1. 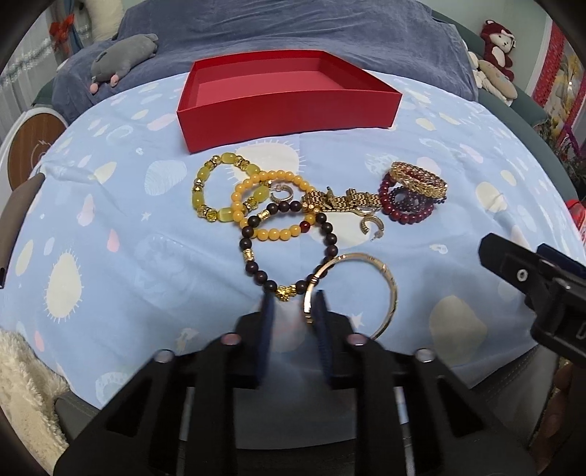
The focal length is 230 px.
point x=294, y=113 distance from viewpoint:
19.1 cm.
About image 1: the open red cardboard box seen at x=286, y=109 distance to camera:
18.6 cm.
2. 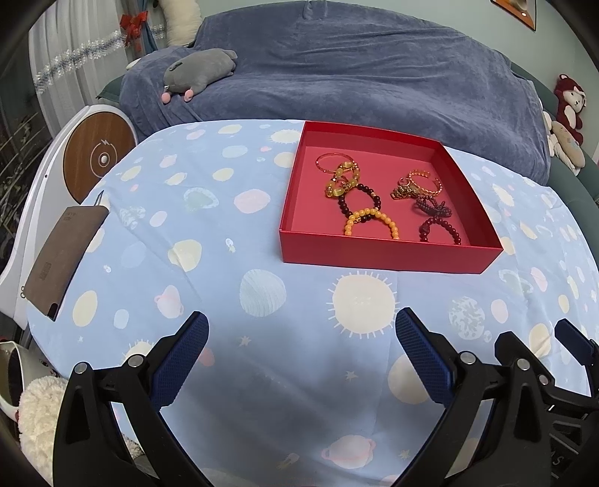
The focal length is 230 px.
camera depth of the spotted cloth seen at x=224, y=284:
21.5 cm.
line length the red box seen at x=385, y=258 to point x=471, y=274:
12.3 cm.
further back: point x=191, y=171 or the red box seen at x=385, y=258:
Point x=191, y=171.
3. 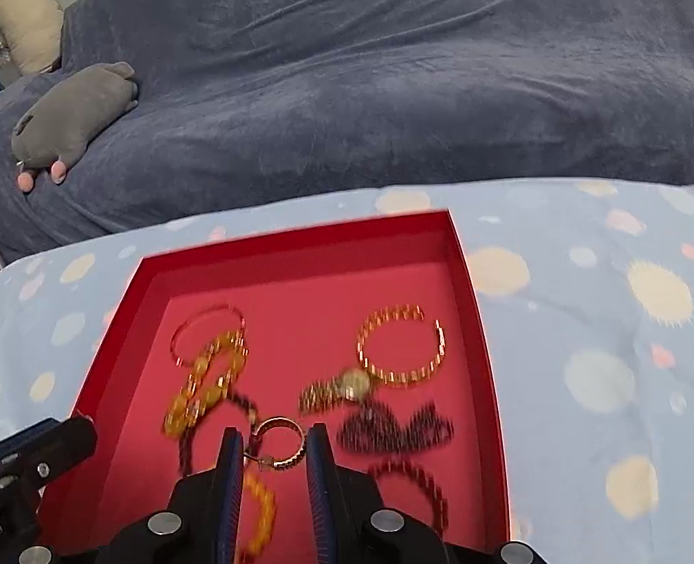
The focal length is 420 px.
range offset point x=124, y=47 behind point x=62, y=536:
95.8 cm.
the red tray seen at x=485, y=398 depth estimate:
19.6 cm.
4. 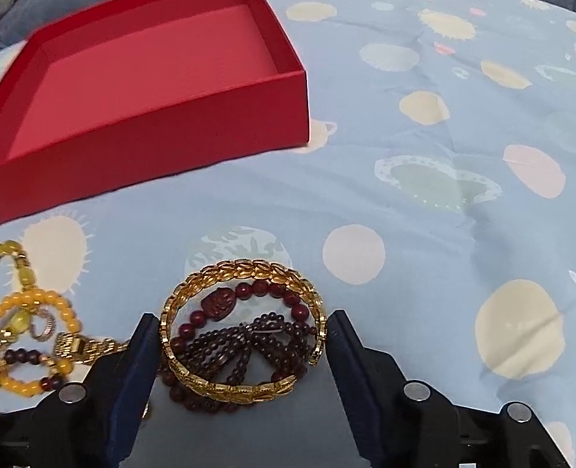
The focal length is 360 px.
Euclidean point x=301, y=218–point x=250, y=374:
8.0 cm.
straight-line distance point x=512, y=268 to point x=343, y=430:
10.9 cm.
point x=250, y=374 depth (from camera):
14.4 cm.
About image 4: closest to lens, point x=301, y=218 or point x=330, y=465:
Point x=330, y=465.
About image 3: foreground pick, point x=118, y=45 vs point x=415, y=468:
Point x=415, y=468.
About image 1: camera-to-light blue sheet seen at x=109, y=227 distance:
14.7 cm.
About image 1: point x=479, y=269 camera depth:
13.9 cm.
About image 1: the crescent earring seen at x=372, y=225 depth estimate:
15.9 cm.
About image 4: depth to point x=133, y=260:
17.8 cm.
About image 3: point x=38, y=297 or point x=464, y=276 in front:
Point x=464, y=276.
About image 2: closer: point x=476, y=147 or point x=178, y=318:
Point x=178, y=318.
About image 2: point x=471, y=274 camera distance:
21.6 cm.
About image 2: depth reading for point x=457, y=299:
19.9 cm.
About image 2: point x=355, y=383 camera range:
15.9 cm.
